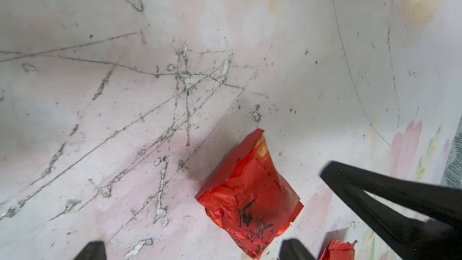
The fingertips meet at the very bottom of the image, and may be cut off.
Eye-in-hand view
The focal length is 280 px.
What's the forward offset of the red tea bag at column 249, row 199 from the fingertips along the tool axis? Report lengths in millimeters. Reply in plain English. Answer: The remaining forward travel before the fingers are even with the red tea bag at column 249, row 199 is 59 millimeters.
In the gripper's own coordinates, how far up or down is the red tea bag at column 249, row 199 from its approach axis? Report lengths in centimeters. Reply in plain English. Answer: For the arm to point straight at the red tea bag at column 249, row 199, its up/down shift in the end effector's frame is 3.6 centimeters down.
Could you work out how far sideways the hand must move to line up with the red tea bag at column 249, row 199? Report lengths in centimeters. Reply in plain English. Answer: The off-center distance of the red tea bag at column 249, row 199 from the gripper centerline is 3.3 centimeters to the right.
